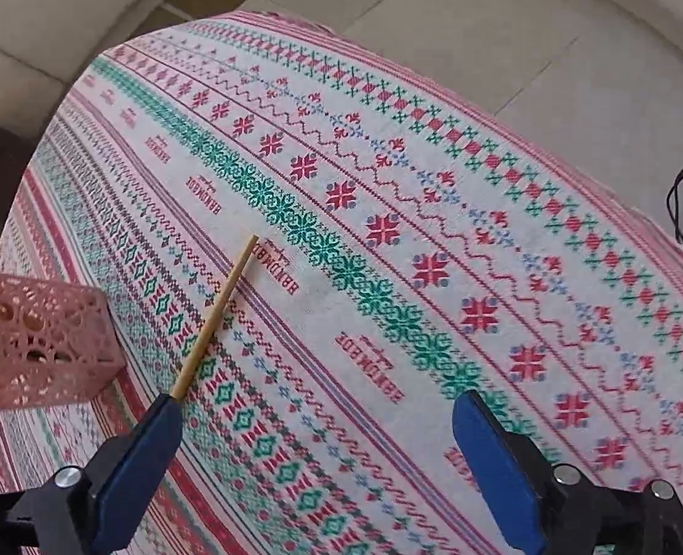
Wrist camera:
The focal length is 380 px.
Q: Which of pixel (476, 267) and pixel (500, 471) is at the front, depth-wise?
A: pixel (500, 471)
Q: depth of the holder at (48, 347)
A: 172 mm
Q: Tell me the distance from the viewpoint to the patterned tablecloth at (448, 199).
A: 161 mm
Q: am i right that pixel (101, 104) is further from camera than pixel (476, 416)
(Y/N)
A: Y
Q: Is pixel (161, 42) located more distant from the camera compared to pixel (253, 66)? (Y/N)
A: Y
